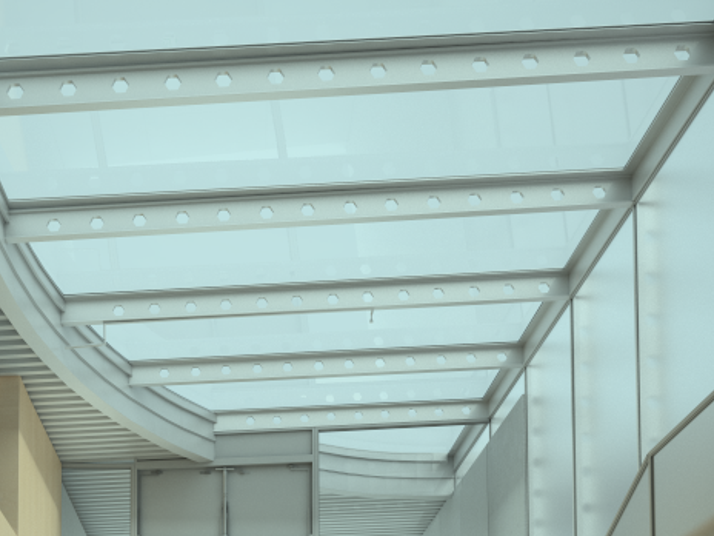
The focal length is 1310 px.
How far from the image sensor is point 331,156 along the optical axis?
981 cm

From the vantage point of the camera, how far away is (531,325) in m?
13.1

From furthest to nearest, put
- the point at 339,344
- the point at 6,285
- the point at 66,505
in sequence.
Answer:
1. the point at 66,505
2. the point at 339,344
3. the point at 6,285

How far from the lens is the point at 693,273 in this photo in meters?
9.00

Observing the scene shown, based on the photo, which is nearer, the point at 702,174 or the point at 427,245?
the point at 702,174

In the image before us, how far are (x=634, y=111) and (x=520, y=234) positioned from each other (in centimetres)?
181

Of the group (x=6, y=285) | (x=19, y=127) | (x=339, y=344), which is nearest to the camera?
(x=19, y=127)

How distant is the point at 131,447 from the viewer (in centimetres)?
1413

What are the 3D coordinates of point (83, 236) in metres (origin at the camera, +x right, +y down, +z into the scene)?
(-1.94, -0.23, 9.96)

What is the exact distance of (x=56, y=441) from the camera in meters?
13.6

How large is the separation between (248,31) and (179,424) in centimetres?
643

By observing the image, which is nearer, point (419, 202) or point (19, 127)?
point (19, 127)

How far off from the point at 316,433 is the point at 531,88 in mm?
6346

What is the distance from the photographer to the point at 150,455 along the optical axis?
14.4 m

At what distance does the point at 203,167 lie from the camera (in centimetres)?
976

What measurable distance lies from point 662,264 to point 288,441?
6.13 meters

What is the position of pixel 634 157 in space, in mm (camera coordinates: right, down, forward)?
(1925, -684, 10260)

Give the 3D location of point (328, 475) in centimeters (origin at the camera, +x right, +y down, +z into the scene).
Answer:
(-29, 213, 1469)

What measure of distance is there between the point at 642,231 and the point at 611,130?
75cm

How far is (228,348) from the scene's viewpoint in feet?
42.7

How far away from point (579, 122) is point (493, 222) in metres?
1.45

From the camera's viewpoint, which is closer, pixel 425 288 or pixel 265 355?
pixel 425 288

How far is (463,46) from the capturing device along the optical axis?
8.74 m
